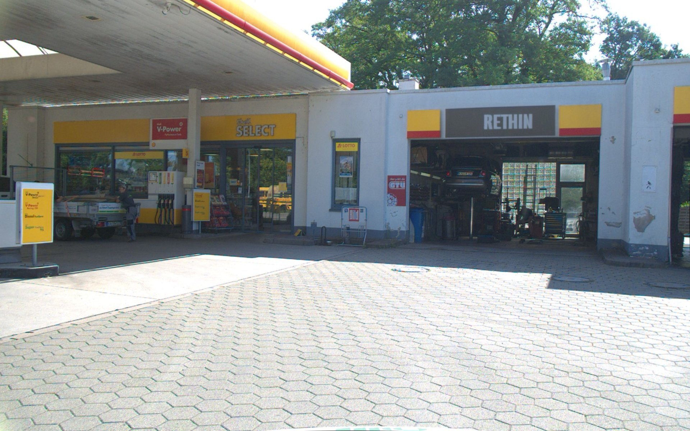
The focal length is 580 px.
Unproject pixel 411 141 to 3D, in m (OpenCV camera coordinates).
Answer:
(1.91, -2.10, 18.16)

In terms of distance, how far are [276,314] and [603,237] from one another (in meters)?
12.1

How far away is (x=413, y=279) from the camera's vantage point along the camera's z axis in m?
9.38

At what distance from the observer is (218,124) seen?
20118 millimetres

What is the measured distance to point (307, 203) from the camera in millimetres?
18809

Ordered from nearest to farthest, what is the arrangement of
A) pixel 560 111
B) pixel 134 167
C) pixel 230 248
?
pixel 230 248 → pixel 560 111 → pixel 134 167

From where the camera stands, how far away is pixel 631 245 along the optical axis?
13790mm

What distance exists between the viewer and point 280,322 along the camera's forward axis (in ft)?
20.8

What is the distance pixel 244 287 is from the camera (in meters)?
8.47

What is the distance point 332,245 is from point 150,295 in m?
8.08

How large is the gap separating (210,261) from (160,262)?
3.06 feet

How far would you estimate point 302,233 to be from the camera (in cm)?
1731

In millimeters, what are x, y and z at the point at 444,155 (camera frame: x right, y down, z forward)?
(3464, -1999, 21420)

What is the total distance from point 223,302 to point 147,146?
51.3 ft

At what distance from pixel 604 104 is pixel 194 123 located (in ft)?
40.8

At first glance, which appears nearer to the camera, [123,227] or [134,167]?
[123,227]

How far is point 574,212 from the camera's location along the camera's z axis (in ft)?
80.6

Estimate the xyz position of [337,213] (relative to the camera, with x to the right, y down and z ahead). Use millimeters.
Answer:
(-421, 49, 18314)

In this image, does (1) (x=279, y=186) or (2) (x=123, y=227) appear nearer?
(2) (x=123, y=227)

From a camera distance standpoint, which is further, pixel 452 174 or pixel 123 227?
pixel 452 174

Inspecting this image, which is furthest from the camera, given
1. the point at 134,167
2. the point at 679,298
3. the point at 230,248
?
the point at 134,167

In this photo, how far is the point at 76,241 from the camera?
15.0m

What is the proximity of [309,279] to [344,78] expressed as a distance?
983cm
